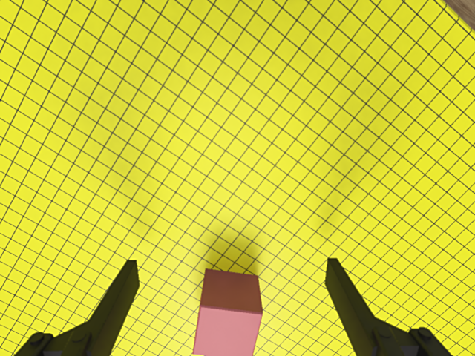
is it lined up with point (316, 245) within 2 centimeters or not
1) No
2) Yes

1) No

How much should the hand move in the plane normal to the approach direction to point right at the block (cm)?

0.2 centimeters left, 1.7 centimeters down.

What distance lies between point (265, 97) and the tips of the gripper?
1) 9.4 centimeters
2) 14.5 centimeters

1) 9.4 centimeters

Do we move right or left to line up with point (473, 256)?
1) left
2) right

2) right

